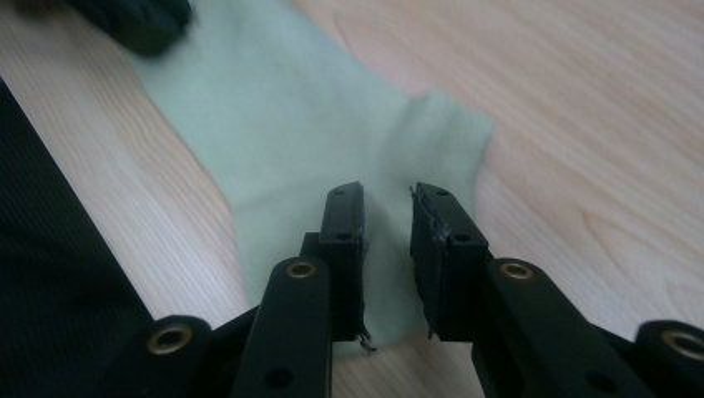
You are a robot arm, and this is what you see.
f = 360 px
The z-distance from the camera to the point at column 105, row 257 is 124 mm.
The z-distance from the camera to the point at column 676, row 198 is 124 mm.
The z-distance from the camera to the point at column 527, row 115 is 139 mm.
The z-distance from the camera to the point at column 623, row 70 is 146 mm.
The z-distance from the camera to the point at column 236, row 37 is 151 mm.
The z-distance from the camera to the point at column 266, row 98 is 134 mm.
